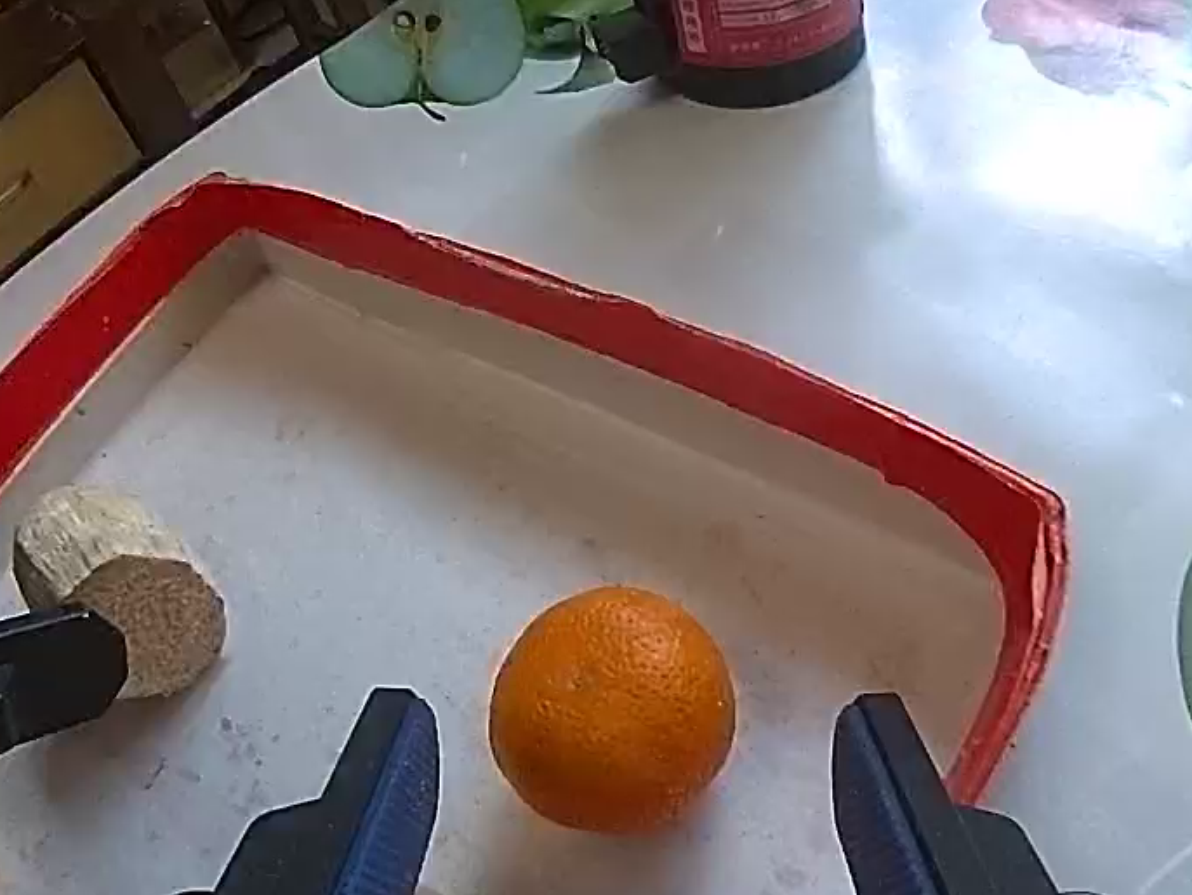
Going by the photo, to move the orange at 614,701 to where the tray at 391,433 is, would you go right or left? left
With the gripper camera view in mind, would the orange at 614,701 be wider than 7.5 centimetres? no
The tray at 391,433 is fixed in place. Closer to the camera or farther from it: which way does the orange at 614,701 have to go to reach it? farther
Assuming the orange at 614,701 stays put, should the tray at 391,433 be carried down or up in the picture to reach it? down
